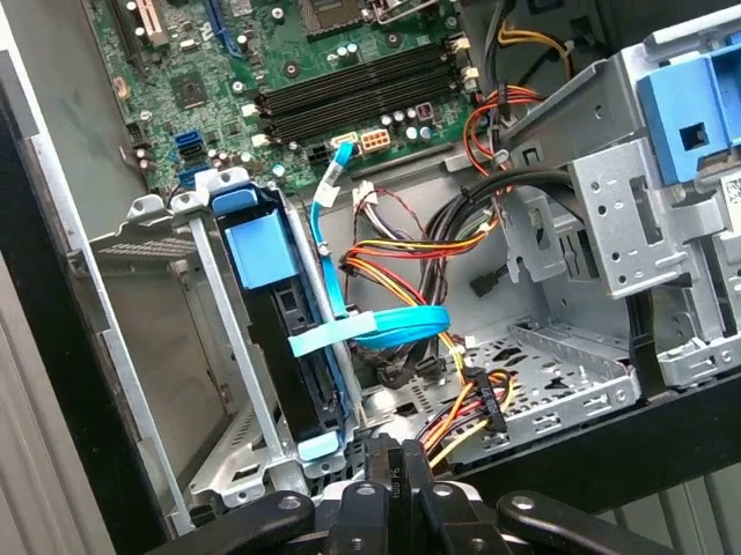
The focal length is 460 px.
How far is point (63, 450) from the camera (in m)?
0.338
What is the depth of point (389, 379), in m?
0.290
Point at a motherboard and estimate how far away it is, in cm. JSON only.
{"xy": [258, 86], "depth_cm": 31.8}
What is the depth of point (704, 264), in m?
0.192
